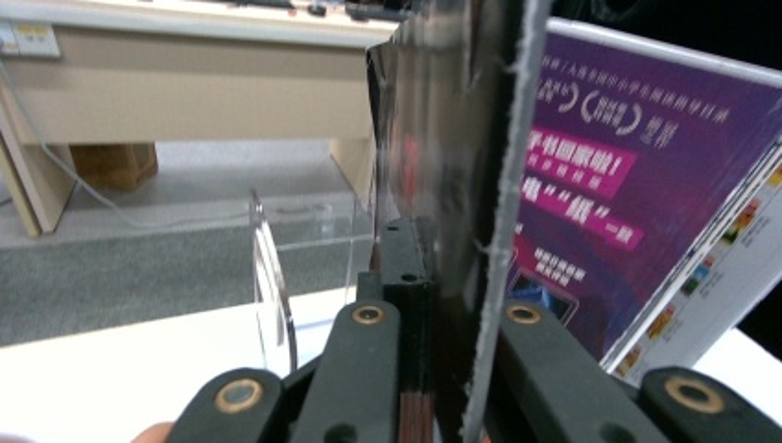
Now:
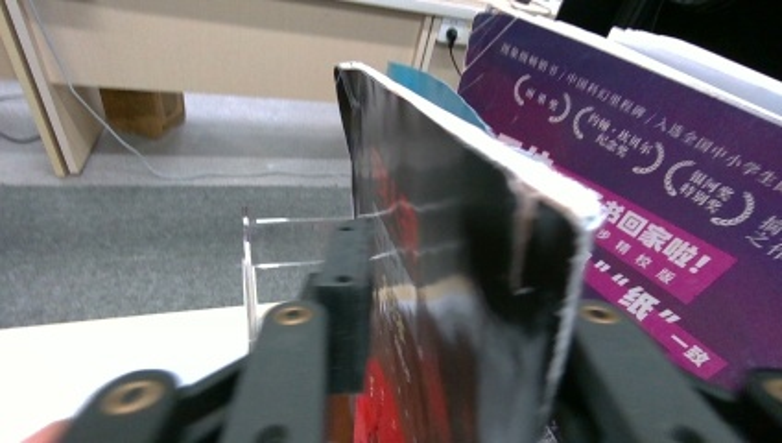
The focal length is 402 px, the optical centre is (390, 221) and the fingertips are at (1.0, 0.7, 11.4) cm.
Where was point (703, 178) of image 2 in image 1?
[606, 101]
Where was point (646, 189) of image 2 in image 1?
[570, 122]
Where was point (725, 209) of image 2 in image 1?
[624, 121]
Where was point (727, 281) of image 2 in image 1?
[635, 173]
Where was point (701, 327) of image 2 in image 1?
[624, 212]
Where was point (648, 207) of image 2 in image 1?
[574, 133]
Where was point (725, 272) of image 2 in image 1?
[632, 166]
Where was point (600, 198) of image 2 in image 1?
[540, 135]
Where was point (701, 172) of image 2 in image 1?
[604, 97]
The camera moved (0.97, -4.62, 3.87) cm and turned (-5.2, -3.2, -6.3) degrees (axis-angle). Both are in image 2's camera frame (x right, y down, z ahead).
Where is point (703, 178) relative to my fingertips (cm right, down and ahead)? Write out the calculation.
Same point in image 1: (606, 101)
Lens distortion: small
Without the rotation = (606, 101) rotated by (5.2, 3.2, 6.3) degrees = (658, 83)
Parallax in y = 83 - 178 = -95 px
Pixels from centre = 83 - 221 = -138 px
Depth = (focal length · move down - pixels from centre · move ahead) / parallax = (402 · (-4.62) - (-138) · 3.87) / (-95) = (-1857.24 - (-534.06)) / (-95) = -1323.18 / (-95) = 13.9 cm
Right of the camera ≈ 11.0 cm
Down from the camera ≈ -1.5 cm
Offset = (right, down, depth) - fingertips = (11.0, -1.5, 13.9) - (1.0, 0.7, 11.4) = (10.0, -2.2, 2.5) cm
Would the fingertips close on that exact spot? no
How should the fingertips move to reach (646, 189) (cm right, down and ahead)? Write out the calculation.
Same point in image 1: (570, 122)
Lens distortion: small
Without the rotation = (570, 122) rotated by (5.2, 3.2, 6.3) degrees = (615, 102)
Parallax in y = 102 - 189 = -87 px
Pixels from centre = 102 - 221 = -119 px
Depth = (focal length · move down - pixels from centre · move ahead) / parallax = (402 · (-4.62) - (-119) · 3.87) / (-87) = (-1857.24 - (-460.53)) / (-87) = -1396.71 / (-87) = 16.1 cm
Right of the camera = (x - centre x) · depth / focal length = (646 - 390) · 16.1 / 402 = 10.3 cm
Down from the camera = (y - centre y) · depth / focal length = (189 - 221) · 16.1 / 402 = -1.3 cm
Offset = (right, down, depth) - fingertips = (10.3, -1.3, 16.1) - (1.0, 0.7, 11.4) = (9.3, -2.0, 4.7) cm
Would the fingertips close on that exact spot? no
